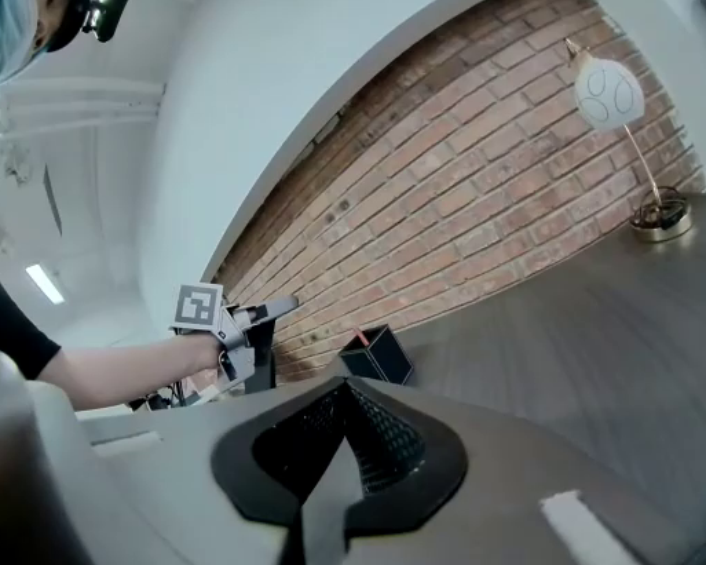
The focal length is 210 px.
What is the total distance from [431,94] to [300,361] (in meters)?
1.179

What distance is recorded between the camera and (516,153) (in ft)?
1.214

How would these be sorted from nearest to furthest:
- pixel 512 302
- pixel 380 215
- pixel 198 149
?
pixel 512 302 → pixel 380 215 → pixel 198 149

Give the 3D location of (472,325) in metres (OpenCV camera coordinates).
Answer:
(0.276, 0.101, 0.437)

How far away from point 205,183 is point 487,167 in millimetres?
1079

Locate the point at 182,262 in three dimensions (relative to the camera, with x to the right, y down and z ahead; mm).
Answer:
(-1154, -130, 1160)

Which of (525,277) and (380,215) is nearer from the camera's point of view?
(525,277)

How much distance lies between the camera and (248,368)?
0.876 feet

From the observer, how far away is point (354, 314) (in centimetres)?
75.1

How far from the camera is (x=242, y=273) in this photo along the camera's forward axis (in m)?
1.026

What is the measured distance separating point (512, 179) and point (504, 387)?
18.04 inches

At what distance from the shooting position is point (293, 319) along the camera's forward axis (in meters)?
0.928

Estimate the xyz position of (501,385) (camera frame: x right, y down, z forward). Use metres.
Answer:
(0.213, 0.148, 0.244)

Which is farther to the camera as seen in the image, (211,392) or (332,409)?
(211,392)

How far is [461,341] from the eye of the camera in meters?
0.412

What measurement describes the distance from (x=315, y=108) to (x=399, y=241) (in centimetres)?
43.9

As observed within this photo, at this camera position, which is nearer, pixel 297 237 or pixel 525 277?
pixel 525 277

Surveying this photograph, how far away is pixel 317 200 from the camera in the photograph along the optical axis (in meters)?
0.677

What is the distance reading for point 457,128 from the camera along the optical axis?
417 millimetres

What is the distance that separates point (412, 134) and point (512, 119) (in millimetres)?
261

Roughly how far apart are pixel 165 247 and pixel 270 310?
5.575ft

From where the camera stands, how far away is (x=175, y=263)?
1.249m

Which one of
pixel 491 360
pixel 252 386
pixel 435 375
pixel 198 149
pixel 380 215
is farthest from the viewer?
pixel 252 386
